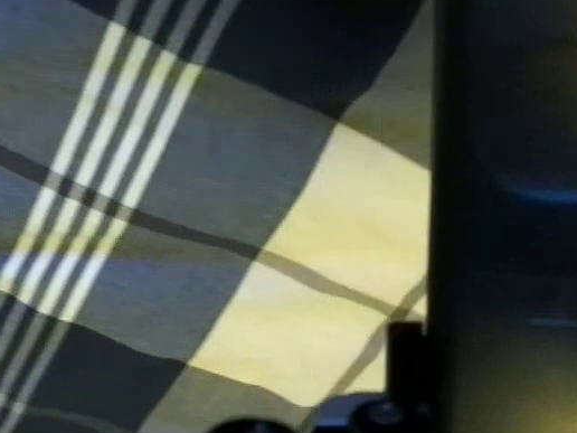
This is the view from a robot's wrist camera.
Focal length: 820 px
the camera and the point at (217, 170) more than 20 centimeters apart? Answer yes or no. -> Yes.
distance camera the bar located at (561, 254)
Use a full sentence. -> Seen from the camera, the bar located at (561, 254) lies at a depth of 13.5 centimeters.
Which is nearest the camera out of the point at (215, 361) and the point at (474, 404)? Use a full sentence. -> Of the point at (215, 361) and the point at (474, 404), the lower depth value goes to the point at (474, 404).
